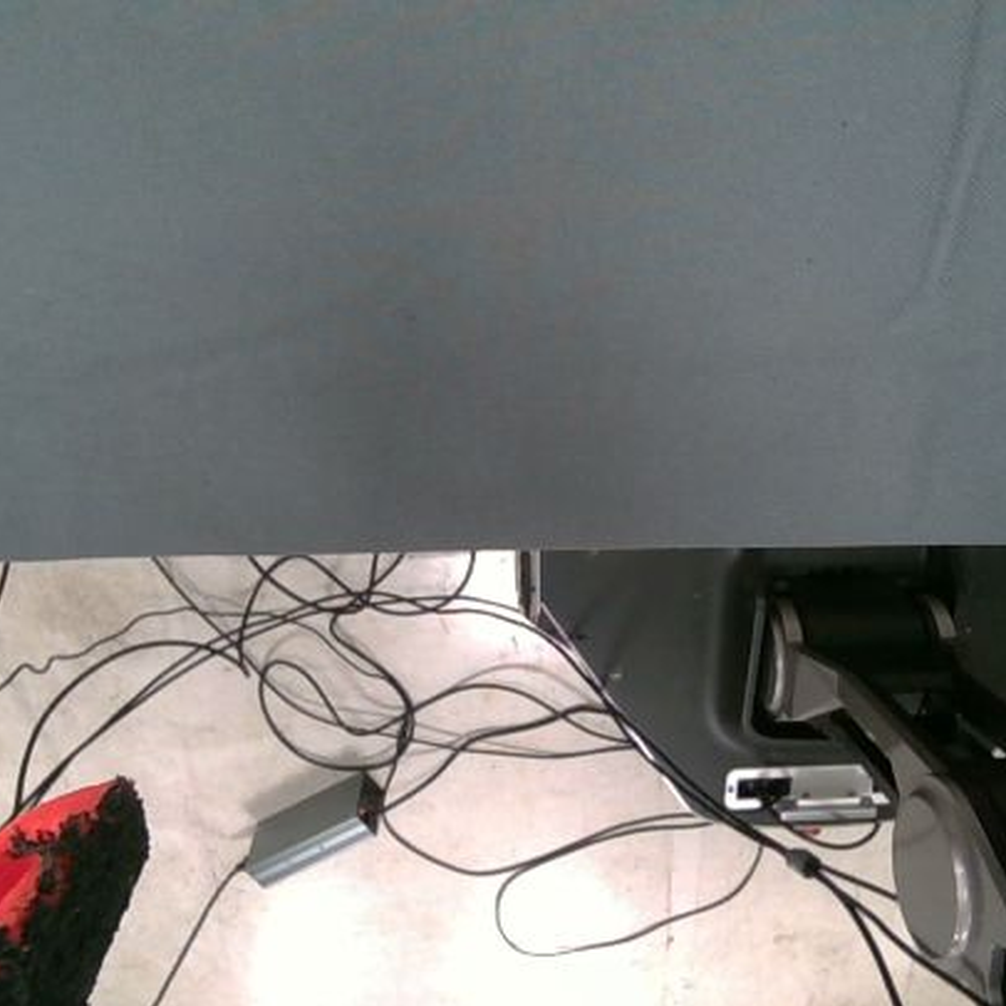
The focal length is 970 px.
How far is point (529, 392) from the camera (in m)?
0.242
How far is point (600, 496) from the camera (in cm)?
25.8
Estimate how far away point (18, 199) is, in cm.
21.4
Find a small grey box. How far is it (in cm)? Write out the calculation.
Location: (335, 816)
Opposite edges: (244, 863), (381, 795)
Span in the image = sqrt((381 - 244)^2 + (863 - 795)^2) = 153 px
Actual span: about 22.4 cm
Depth = focal length * actual span / span in the image = 970 * 22.4 / 153 = 142.0 cm
